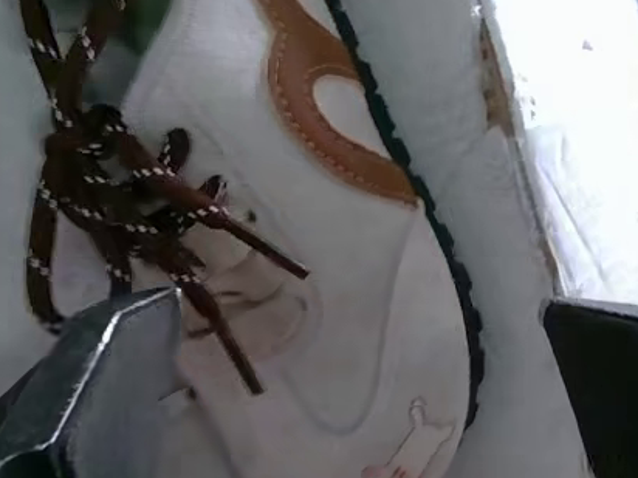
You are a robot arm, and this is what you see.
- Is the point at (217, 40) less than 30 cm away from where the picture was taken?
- Yes.
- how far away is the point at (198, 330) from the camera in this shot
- About 12.3 cm.
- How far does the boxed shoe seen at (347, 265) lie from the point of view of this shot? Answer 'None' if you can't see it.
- About 12.8 cm.
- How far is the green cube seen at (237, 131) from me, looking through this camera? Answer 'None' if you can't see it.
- None
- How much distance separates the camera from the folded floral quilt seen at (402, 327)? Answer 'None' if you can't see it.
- None
